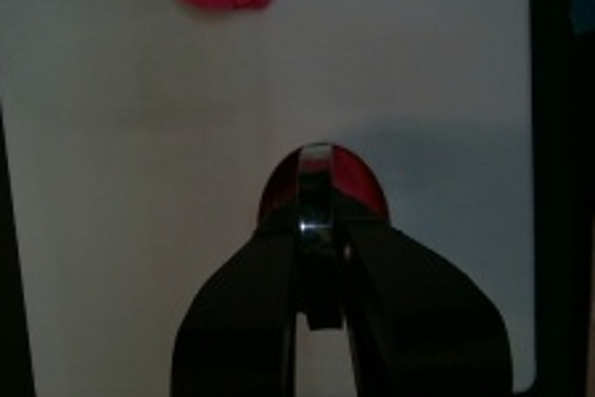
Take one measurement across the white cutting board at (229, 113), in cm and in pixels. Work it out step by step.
True span ≈ 26.9 cm
Endpoints: (4, 118), (528, 107)
Span in the image = √((528 - 4)² + (118 - 107)²) = 524 px
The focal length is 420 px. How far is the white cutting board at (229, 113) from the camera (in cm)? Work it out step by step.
Distance from the camera = focal length × true span / span in the image = 420 × 26.9 / 524 = 21.6 cm
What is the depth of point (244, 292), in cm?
8.5
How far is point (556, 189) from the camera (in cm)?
19.7
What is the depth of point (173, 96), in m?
0.213
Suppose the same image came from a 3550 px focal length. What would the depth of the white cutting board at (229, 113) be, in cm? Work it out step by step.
Distance from the camera = focal length × true span / span in the image = 3550 × 26.9 / 524 = 182.2 cm
